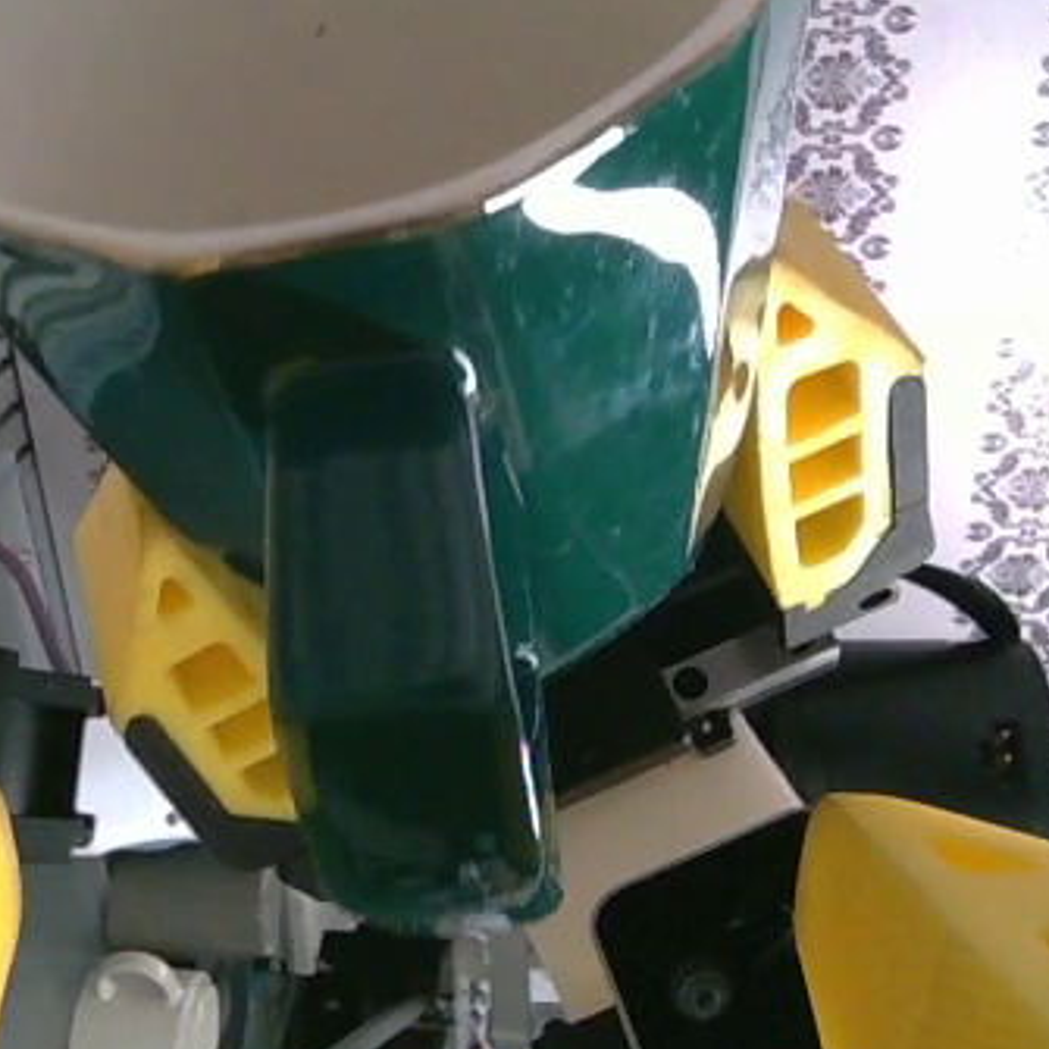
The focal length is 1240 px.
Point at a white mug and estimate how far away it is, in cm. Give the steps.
Location: (145, 1022)
Endpoints: (73, 1028), (217, 1028)
Apparent span = 217 - 73 = 144 px
Physical span ~ 10.1 cm
Distance from the camera = focal length * physical span / apparent span = 1240 * 10.1 / 144 = 87.0 cm
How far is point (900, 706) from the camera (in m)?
0.259
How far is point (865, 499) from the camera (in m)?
0.177
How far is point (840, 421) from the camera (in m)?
0.168
